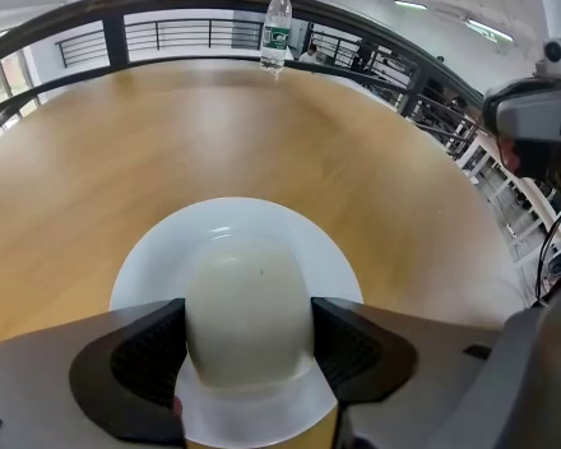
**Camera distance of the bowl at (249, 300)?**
7.3 cm.

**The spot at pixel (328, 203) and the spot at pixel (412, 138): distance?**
33.2 cm.

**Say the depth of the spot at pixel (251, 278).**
7.9 cm.

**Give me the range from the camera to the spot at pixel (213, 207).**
13.8 cm.

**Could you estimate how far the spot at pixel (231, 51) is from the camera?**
358.2 cm.

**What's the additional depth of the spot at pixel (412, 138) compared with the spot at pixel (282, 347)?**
28.3 cm.

